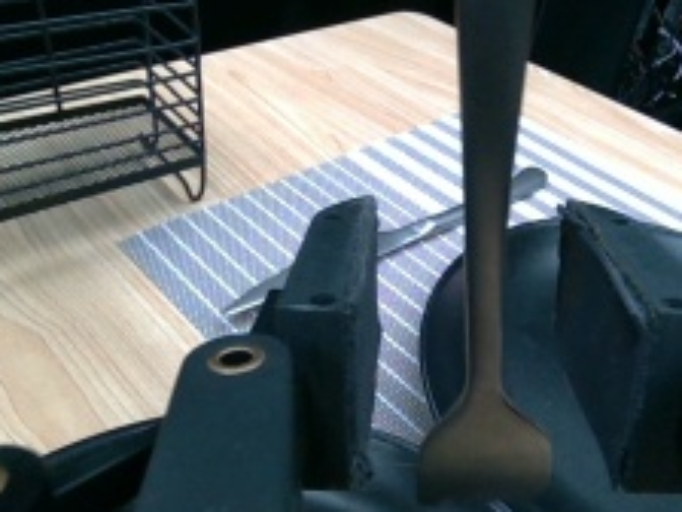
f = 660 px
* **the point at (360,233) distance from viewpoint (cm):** 9.6
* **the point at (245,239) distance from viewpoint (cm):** 35.2
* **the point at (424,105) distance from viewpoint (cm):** 49.0
